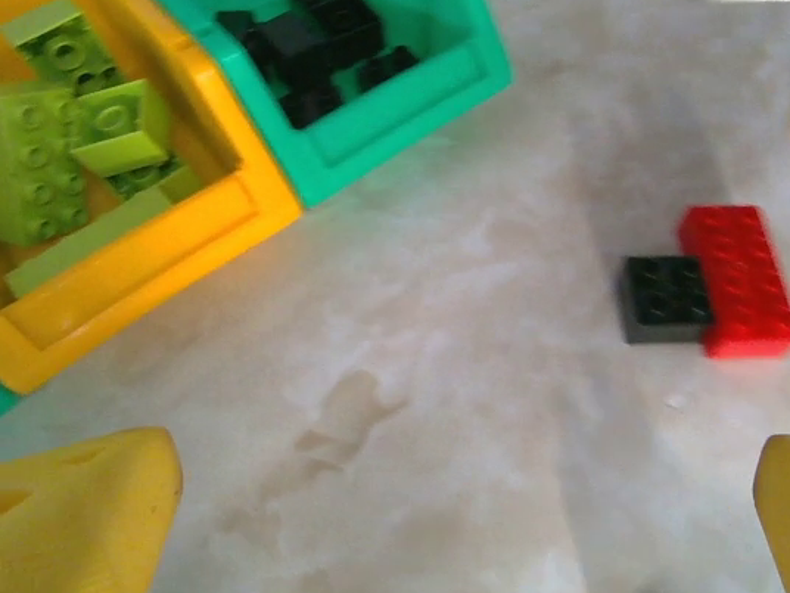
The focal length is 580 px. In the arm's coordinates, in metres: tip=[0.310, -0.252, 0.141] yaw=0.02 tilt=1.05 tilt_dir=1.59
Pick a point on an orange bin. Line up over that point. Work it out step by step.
Orange bin: pixel (190, 239)
Going straight down, the gripper lands at: (460, 557)
Offset right in the image: about -0.105 m
Offset up in the image: about 0.103 m
Image right, in the arm's axes = (cos(yaw), sin(yaw)) = (cos(0.02), sin(0.02)) = (1.000, 0.020)
Image up, in the arm's axes = (-sin(yaw), cos(yaw)) = (-0.020, 1.000)
Move = offset right * image right + offset up * image up = -0.105 * (1.000, 0.020) + 0.103 * (-0.020, 1.000) = (-0.107, 0.101) m
New position = tip + move = (0.310, -0.252) + (-0.107, 0.101) = (0.203, -0.151) m
Distance to move = sqrt((-0.107)^2 + 0.101^2) = 0.147 m
Already lined up (within 0.02 m)? 0.147 >= 0.02, so no
